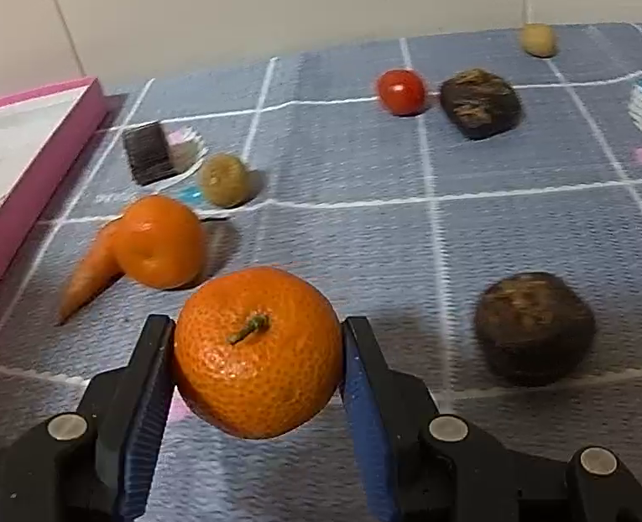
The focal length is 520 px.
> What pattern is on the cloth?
A grid of white lines
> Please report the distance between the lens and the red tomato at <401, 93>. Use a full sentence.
Looking through the camera, the red tomato at <401, 93> is about 28.5 centimeters away.
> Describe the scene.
A black gripper holds an orange citrus fruit above a grey-blue cloth with white lines. Spread across the cloth are another orange fruit, a carrot-like item, a small red tomato, two dark brown roundish items and small yellowish round ones. A pink-edged box sits at the left, and a pale tiled wall is behind.
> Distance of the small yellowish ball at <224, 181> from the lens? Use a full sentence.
From where the picture was taken, the small yellowish ball at <224, 181> is about 24.7 centimeters away.
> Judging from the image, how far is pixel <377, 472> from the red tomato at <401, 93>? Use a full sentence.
The vector from pixel <377, 472> to the red tomato at <401, 93> has a length of 24.5 centimeters.
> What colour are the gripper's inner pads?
Blue
